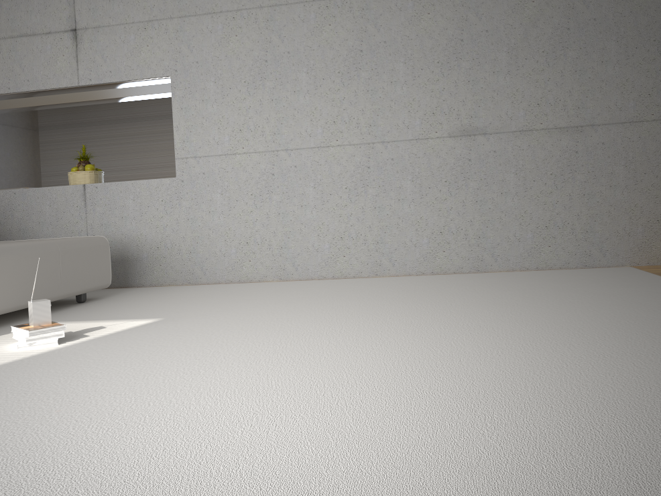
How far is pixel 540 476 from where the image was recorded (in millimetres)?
1337

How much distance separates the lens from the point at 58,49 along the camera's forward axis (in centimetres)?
564

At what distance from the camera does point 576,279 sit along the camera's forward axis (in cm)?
432

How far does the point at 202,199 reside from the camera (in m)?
5.49

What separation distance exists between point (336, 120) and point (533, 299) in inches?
97.0

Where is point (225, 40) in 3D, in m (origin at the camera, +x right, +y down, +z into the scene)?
(-0.97, -1.91, 5.35)

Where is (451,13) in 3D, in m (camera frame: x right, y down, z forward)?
(1.05, -2.03, 4.98)

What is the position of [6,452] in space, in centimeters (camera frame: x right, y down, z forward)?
(-89, 56, 169)

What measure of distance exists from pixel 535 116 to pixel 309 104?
196cm

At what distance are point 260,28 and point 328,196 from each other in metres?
1.66

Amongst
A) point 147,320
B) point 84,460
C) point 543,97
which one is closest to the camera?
point 84,460

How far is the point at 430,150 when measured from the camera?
5100 mm

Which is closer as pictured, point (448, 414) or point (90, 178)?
point (448, 414)

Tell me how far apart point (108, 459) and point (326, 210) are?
3849 millimetres

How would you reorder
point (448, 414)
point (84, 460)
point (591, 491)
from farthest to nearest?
point (448, 414), point (84, 460), point (591, 491)

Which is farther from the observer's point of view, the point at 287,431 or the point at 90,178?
the point at 90,178

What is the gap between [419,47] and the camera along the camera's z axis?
16.6 feet

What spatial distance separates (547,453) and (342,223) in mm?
3920

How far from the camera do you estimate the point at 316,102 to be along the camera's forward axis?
206 inches

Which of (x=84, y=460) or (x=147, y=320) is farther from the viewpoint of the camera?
(x=147, y=320)

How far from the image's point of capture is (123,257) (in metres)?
5.67

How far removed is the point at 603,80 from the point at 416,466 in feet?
14.4

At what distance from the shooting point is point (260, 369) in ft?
7.83
